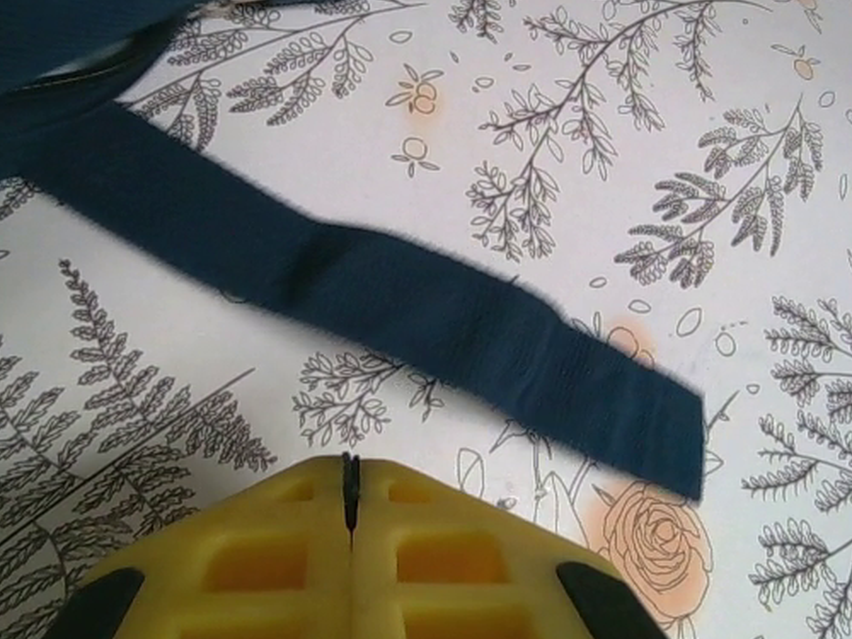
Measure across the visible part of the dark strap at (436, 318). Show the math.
True span ≈ 14.9 cm
Edges: (51, 144), (703, 439)
Span in pixels = sqrt((703 - 51)^2 + (439 - 144)^2) = 716 px
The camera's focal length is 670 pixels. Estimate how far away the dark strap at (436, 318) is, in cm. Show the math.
Distance from the camera = focal length * true span / span in pixels = 670 * 14.9 / 716 = 13.9 cm
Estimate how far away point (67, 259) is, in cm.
11.3
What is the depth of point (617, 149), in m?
0.172
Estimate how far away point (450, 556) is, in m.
0.071
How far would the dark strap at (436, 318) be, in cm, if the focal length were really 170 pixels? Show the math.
Distance from the camera = focal length * true span / span in pixels = 170 * 14.9 / 716 = 3.5 cm
